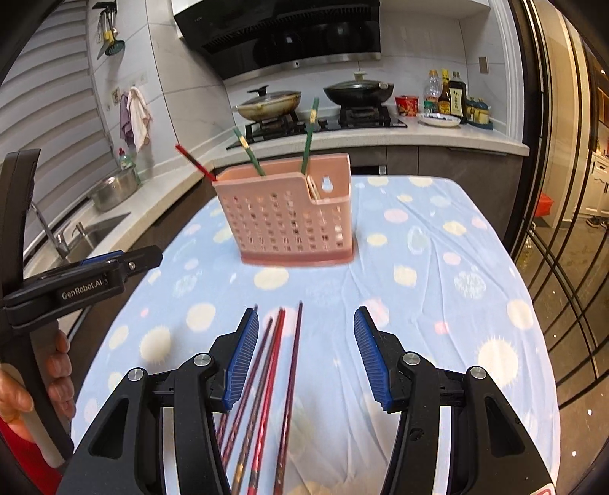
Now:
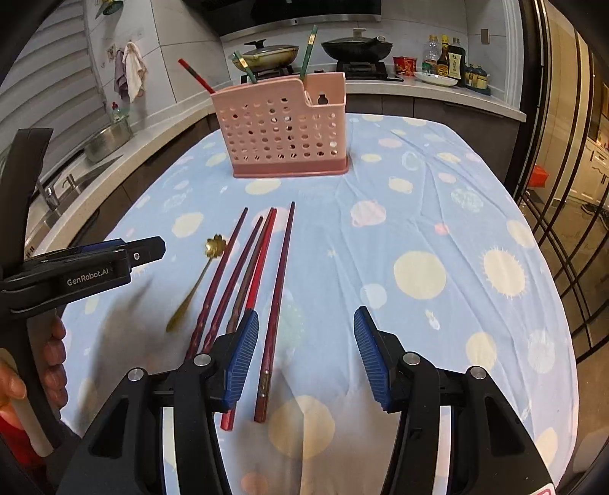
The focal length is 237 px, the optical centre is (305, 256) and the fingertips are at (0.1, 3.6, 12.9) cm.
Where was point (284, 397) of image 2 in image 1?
[296, 482]
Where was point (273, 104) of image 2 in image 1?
[277, 197]
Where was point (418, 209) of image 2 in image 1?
[421, 306]
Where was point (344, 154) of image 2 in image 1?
[350, 243]
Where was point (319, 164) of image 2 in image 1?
[326, 256]
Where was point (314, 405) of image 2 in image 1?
[319, 488]
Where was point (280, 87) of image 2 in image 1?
[283, 182]
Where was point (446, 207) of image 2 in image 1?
[448, 297]
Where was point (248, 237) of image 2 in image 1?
[261, 340]
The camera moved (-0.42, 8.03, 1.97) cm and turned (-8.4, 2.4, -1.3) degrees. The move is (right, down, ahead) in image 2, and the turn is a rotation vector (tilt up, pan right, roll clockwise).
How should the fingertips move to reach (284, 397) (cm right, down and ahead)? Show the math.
Match in image 1: (296, 482)
Lens distortion: too large to triangulate
Estimated depth ≈ 14.4 cm
Right of the camera ≈ -1.5 cm
Down from the camera ≈ 9.9 cm
From the fingertips = (right, down, depth) - fingertips = (-1.5, 9.9, 14.4) - (0.1, 3.6, 12.9) = (-1.6, 6.3, 1.5) cm
Between the fingers? no
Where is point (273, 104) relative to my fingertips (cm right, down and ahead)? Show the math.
Match in image 1: (277, 197)
Lens distortion: too large to triangulate
Estimated depth ≈ 25.4 cm
Right of the camera ≈ -4.1 cm
Down from the camera ≈ -19.3 cm
From the fingertips = (right, down, depth) - fingertips = (-4.1, -19.3, 25.4) - (0.1, 3.6, 12.9) = (-4.2, -22.9, 12.5) cm
Between the fingers? no
